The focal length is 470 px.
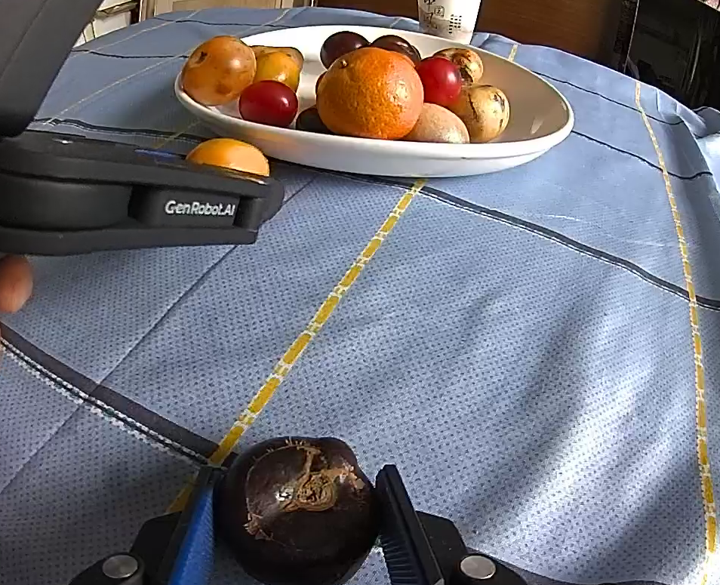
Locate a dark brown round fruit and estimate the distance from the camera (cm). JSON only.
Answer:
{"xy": [296, 512], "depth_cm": 9.5}

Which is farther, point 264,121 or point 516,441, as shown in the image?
point 264,121

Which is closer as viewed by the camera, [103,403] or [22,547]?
[22,547]

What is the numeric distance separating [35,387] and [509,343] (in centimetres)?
17.6

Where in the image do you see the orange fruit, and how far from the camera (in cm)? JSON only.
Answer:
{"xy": [226, 155], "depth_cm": 19.0}

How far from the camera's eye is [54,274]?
0.181m

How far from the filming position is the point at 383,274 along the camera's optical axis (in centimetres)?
18.9

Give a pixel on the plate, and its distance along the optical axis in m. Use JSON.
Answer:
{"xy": [537, 108], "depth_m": 0.295}

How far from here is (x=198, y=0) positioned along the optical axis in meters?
1.232

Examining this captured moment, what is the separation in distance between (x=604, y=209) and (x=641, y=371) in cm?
12.1

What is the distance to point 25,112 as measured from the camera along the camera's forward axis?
7.3 cm

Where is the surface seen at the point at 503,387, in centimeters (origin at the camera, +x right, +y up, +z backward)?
(5.0, -3.1, -15.3)

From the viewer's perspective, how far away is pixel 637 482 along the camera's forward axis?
0.128m

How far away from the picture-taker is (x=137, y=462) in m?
0.122

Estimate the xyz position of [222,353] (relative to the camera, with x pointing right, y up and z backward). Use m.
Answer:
(-0.047, -0.021, -0.155)

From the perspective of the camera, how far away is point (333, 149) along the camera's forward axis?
0.199 metres

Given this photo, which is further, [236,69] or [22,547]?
[236,69]

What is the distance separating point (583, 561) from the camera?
0.109m

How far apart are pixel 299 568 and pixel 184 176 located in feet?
0.309

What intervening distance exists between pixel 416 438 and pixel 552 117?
237 millimetres
